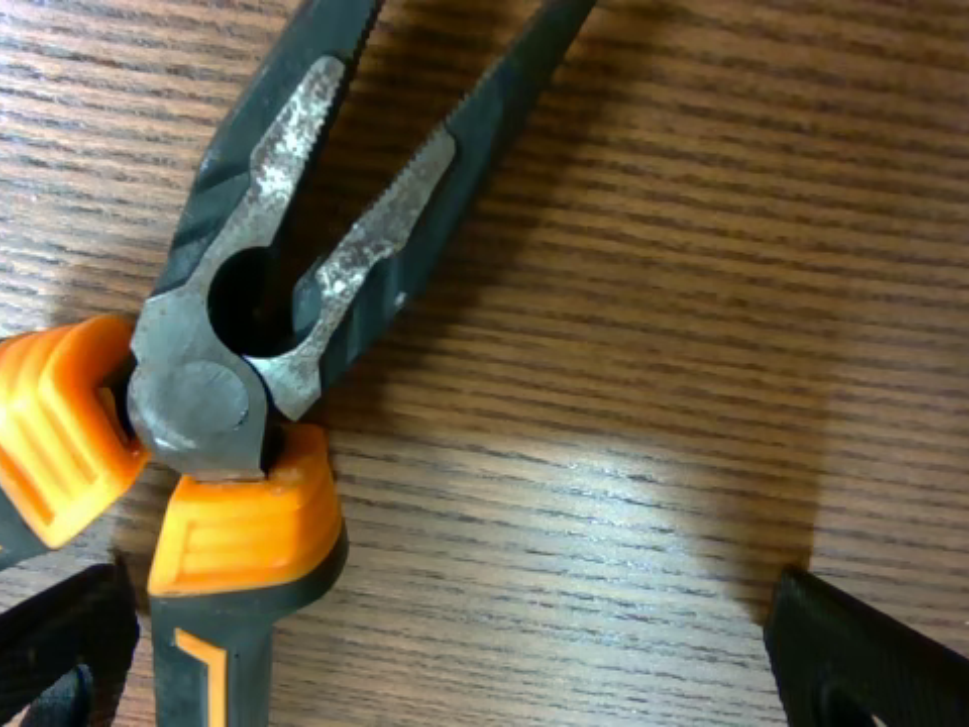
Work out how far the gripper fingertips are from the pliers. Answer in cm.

5.7 centimeters.

